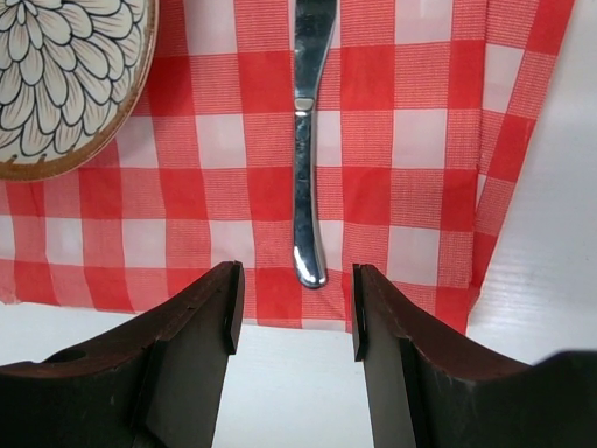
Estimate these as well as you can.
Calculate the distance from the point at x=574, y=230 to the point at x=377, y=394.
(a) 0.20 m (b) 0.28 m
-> a
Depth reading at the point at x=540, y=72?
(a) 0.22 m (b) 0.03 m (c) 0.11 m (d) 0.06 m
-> a
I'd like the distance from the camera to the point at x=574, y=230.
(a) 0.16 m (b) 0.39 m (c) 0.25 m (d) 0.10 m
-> c
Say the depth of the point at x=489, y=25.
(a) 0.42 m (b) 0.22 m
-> b
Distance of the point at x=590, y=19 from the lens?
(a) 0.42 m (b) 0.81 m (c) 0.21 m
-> c
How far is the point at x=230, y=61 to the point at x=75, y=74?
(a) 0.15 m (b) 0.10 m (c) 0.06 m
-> b
